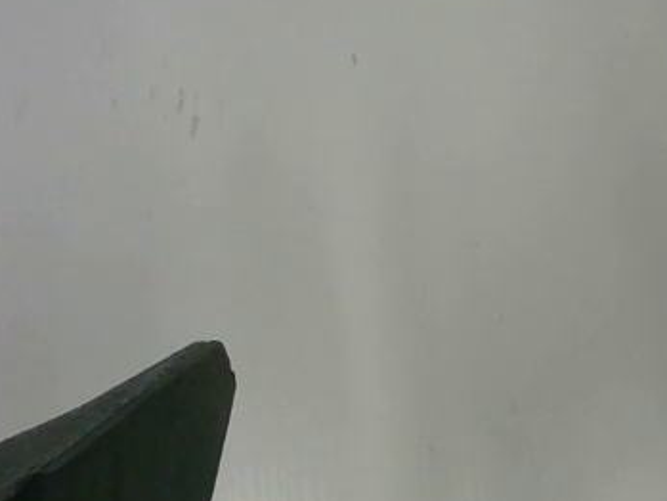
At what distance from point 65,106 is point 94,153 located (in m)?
0.03

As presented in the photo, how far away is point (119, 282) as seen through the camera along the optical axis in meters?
0.42

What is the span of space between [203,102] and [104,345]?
0.13m

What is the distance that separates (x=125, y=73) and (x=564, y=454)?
29.7 centimetres

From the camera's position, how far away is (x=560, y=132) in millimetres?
425

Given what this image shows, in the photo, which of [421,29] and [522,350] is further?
[421,29]

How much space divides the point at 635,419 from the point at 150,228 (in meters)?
0.26

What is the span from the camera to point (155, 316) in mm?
418

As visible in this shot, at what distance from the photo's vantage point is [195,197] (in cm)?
43.3

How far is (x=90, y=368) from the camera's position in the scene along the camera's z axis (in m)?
0.41

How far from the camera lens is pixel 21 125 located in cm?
45.2

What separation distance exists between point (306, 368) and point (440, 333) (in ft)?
0.22

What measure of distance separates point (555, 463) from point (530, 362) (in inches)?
1.95

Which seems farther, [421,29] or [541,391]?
[421,29]

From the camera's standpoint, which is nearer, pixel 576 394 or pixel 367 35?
pixel 576 394

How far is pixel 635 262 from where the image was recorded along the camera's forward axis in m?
0.40

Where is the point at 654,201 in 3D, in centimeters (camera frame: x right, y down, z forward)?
(16.7, -2.5, 41.0)

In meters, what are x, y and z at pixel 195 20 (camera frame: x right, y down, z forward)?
(-0.071, -0.123, 0.460)

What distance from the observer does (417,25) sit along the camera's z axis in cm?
44.9

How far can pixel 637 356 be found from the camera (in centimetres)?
39.0

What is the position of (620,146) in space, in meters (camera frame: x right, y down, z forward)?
(0.152, -0.055, 0.420)
